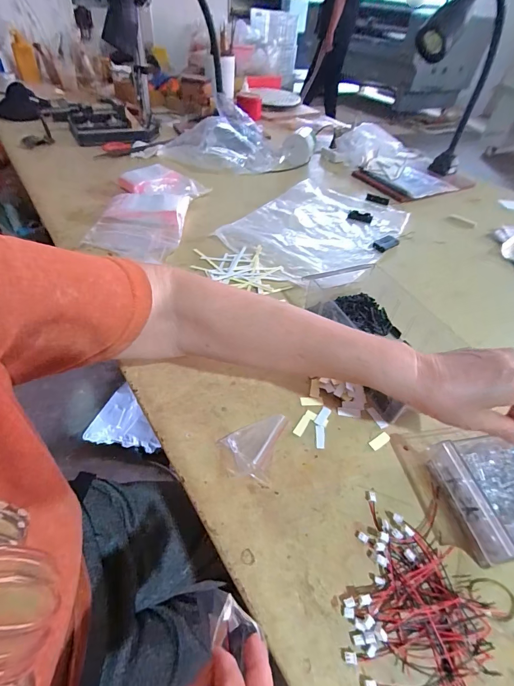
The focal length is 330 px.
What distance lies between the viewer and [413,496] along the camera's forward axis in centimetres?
34.0

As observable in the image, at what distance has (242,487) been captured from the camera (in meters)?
0.33

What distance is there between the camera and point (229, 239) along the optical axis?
2.133ft

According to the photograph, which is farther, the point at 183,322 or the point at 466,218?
the point at 466,218

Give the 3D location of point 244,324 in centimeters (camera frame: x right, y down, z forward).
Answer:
(-1.1, -1.7, 28.8)

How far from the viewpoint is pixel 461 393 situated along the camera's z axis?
270 mm

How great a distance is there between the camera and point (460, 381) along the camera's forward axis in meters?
0.27

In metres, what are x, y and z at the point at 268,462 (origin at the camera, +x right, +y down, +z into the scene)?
(0.012, 0.128, 0.349)

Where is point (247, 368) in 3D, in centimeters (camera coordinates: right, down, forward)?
(-1.2, 3.4, 43.4)

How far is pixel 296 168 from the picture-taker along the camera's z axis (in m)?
0.98

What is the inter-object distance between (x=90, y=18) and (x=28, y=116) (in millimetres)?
372

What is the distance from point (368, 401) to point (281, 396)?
0.360 ft

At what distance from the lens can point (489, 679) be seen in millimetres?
250

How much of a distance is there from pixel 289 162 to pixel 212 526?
97.9 centimetres

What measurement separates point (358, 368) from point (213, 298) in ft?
0.47

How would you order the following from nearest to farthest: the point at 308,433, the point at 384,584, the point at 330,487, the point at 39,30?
1. the point at 384,584
2. the point at 330,487
3. the point at 308,433
4. the point at 39,30

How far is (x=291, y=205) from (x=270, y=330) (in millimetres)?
594

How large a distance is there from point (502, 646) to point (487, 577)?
1.81 inches

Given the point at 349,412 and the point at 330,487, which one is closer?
the point at 330,487

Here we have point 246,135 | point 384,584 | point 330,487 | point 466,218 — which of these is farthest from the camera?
point 246,135

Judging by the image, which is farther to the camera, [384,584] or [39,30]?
[39,30]

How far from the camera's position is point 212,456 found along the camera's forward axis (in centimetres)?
35.1

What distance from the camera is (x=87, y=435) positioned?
3.508 ft
